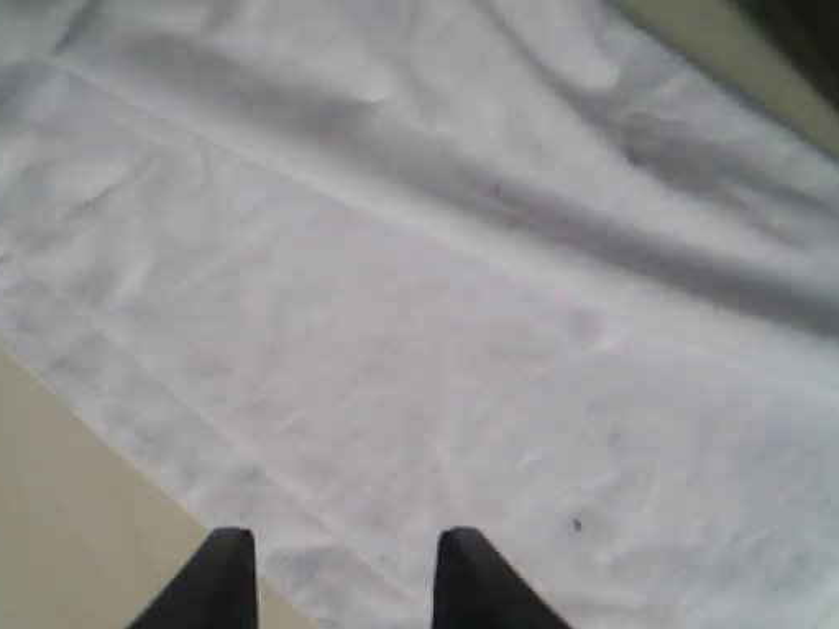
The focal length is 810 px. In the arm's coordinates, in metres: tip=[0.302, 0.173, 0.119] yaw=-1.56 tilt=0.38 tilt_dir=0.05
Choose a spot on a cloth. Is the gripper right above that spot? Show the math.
Cloth: pixel (386, 271)
Going straight down, the gripper lands at: (338, 475)
Error right in the picture ~ 0.014 m
Error up in the picture ~ 0.065 m
Picture right, in the arm's axes = (cos(yaw), sin(yaw)) = (cos(-1.56), sin(-1.56)) = (0.011, -1.000)
Picture up, in the arm's axes = (-sin(yaw), cos(yaw)) = (1.000, 0.011)
Move = error right * picture right + error up * picture up = 0.014 * (0.011, -1.000) + 0.065 * (1.000, 0.011) = (0.065, -0.013) m
Goal = tip + move = (0.302, 0.173) + (0.065, -0.013) = (0.367, 0.160) m
Length of the move = sqrt(0.065**2 + (-0.013)**2) = 0.066 m
Lined up (within 0.02 m)? 0.066 >= 0.02, so no
